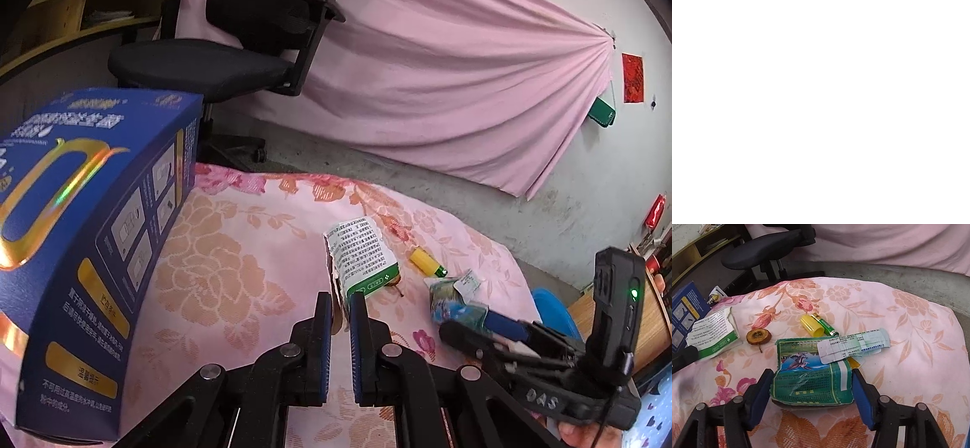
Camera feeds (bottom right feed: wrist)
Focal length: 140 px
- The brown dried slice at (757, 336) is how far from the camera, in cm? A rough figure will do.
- 15 centimetres.
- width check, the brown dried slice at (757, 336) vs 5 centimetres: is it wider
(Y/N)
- N
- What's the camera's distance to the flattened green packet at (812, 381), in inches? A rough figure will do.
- I'd say 4 inches.
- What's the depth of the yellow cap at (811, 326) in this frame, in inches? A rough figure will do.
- Roughly 6 inches.
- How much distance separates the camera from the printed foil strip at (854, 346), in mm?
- About 130 millimetres from the camera.
